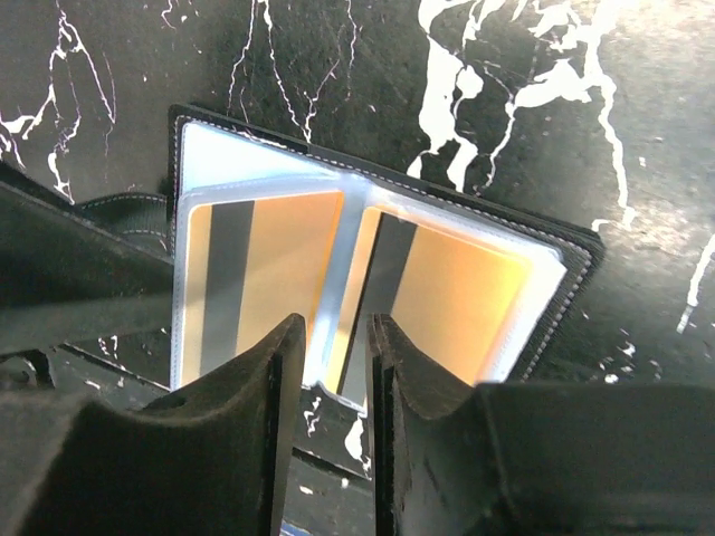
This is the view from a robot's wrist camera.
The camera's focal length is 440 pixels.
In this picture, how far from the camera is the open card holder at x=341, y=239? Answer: Looks like 15.3 cm.
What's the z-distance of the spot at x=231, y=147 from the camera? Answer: Roughly 15.4 cm from the viewpoint.
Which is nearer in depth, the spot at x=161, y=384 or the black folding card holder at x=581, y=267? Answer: The black folding card holder at x=581, y=267 is in front.
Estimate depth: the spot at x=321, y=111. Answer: Depth: 14.8 cm.
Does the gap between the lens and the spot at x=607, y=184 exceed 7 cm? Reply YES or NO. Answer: YES
